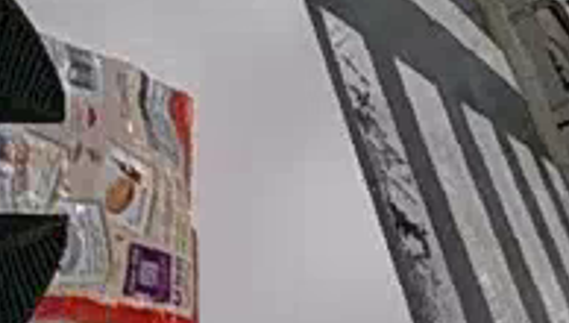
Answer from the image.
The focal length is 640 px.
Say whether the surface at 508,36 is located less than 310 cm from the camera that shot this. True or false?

false

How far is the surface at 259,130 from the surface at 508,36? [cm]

691.3 cm

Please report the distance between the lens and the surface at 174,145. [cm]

37.0 cm

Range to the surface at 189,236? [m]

0.354 m

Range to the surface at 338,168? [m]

0.636 m

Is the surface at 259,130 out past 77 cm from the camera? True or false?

false

